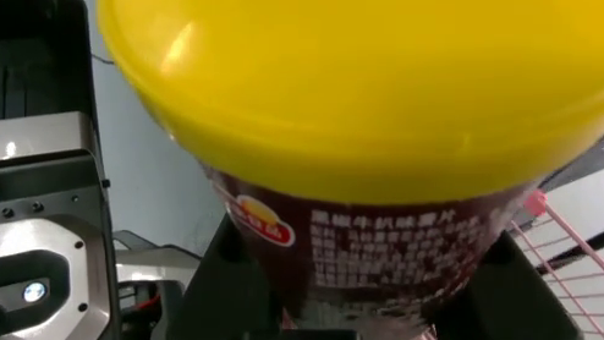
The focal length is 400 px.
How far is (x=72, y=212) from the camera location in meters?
0.418

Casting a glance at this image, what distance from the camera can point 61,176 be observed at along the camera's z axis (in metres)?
0.430

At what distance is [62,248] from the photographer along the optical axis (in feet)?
1.263

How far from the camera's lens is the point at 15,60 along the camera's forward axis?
46.7 centimetres

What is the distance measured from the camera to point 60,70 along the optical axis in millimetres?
472

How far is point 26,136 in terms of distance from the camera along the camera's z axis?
1.392ft

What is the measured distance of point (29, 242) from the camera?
0.386 m
